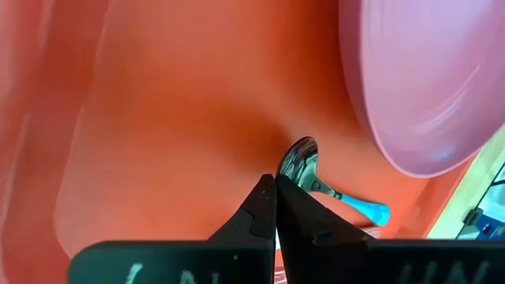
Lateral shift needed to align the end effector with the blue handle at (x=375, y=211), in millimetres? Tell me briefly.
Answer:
Something like 96 mm right.
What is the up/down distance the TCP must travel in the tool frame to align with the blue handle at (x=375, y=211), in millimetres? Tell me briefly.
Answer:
Should be 77 mm down.
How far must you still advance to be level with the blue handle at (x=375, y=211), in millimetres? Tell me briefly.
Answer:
94 mm more.
